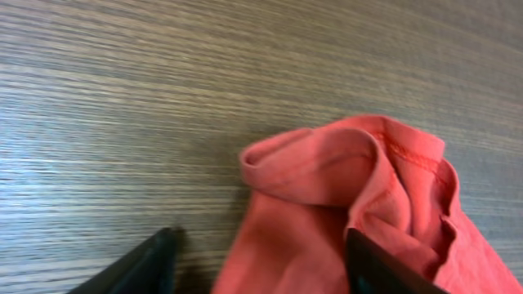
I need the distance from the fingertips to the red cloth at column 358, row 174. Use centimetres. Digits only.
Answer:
5.0
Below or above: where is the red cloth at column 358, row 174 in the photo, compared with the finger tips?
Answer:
above
